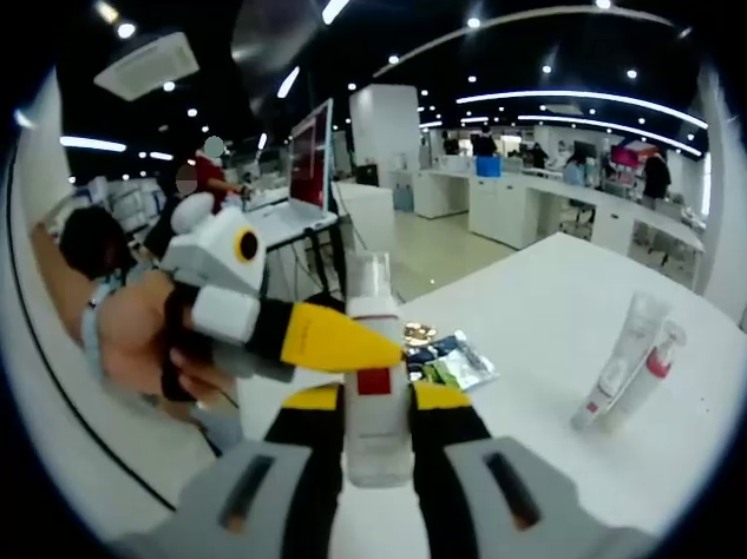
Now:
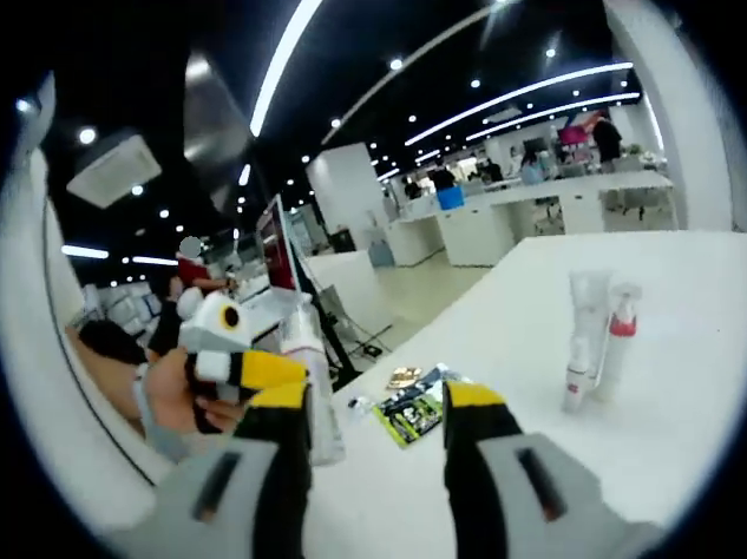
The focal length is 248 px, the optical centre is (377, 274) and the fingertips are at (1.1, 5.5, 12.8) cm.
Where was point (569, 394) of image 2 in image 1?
[585, 411]
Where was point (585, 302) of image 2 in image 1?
[638, 326]
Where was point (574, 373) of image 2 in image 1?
[602, 393]
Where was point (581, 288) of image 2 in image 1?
[639, 309]
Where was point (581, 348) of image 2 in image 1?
[618, 371]
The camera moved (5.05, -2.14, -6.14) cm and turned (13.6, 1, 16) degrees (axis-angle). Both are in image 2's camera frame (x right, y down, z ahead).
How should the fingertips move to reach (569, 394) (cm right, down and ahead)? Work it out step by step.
In image 1: (585, 411)
Lens distortion: too large to triangulate
Depth by eye ≈ 21.3 cm
Right of the camera ≈ 24.1 cm
Down from the camera ≈ 15.1 cm
Offset = (right, down, depth) - fingertips = (24.1, 15.1, 21.3) - (1.1, 5.5, 12.8) = (23.0, 9.6, 8.5) cm
Would closing now pinch that exact spot? no
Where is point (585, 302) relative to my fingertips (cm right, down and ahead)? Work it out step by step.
In image 1: (638, 326)
Lens distortion: too large to triangulate
Depth by eye ≈ 20.1 cm
Right of the camera ≈ 23.1 cm
Down from the camera ≈ 3.1 cm
Offset = (right, down, depth) - fingertips = (23.1, 3.1, 20.1) - (1.1, 5.5, 12.8) = (22.0, -2.4, 7.3) cm
Would closing now pinch that exact spot? no
